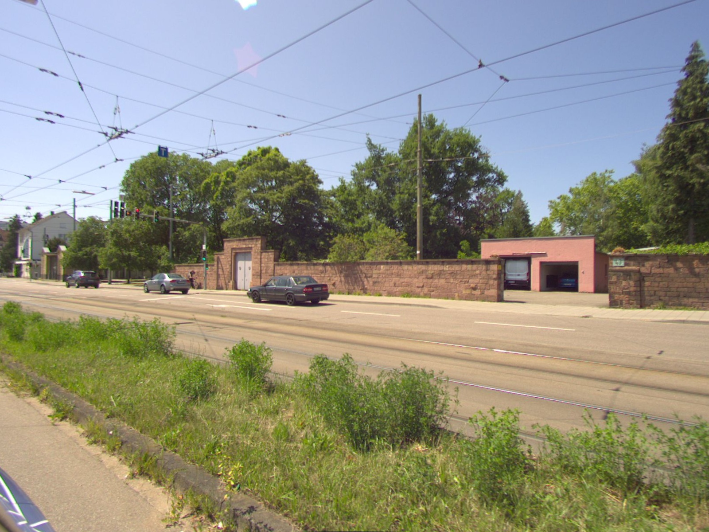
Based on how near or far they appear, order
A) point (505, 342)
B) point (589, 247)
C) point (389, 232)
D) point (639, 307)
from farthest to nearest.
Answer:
point (589, 247), point (389, 232), point (639, 307), point (505, 342)

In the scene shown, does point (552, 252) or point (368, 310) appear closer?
point (368, 310)

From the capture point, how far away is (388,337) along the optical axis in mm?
10891

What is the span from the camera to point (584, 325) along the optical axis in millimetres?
12951

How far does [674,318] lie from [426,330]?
757 centimetres

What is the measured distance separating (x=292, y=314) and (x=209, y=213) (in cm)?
3600

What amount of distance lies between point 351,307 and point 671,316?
11.9 metres

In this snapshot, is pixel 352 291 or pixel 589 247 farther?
pixel 589 247

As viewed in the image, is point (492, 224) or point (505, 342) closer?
point (505, 342)

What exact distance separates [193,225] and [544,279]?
31.3 meters

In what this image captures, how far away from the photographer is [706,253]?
15.4m

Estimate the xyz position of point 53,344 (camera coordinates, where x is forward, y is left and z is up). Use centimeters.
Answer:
(740, 504, -128)

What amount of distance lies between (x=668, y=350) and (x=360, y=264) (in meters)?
17.5

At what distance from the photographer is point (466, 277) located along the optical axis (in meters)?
21.1

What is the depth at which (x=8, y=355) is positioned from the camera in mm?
7104

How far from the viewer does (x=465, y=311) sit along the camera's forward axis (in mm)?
17476

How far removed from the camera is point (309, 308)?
20.0 metres

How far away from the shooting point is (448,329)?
12868 mm

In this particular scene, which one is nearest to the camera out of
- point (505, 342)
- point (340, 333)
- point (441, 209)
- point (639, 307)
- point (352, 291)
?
point (505, 342)

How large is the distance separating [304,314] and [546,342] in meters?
9.61

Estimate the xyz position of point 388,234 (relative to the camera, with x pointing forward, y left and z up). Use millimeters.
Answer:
(26687, -2049, 1866)

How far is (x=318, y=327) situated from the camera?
502 inches

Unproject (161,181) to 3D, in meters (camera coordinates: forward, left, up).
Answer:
(44.43, 19.46, 8.23)
